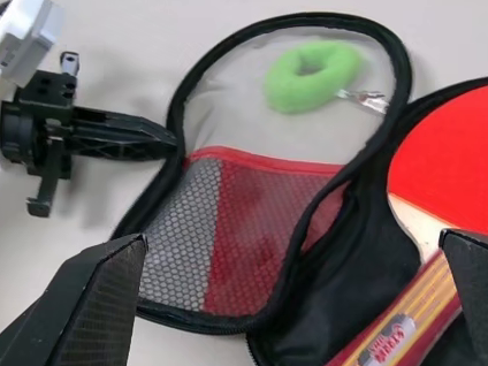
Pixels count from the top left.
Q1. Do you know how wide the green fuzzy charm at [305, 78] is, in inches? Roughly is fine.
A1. 3 inches

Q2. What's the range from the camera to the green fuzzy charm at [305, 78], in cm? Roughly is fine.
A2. 33 centimeters

